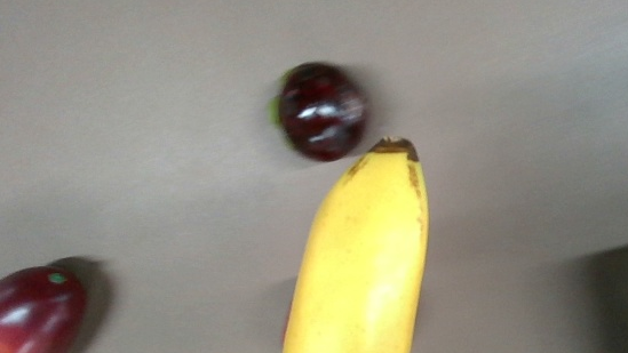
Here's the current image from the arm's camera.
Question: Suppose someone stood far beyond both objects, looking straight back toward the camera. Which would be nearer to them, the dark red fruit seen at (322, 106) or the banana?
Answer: the dark red fruit

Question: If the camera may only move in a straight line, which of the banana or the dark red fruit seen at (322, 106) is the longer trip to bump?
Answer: the dark red fruit

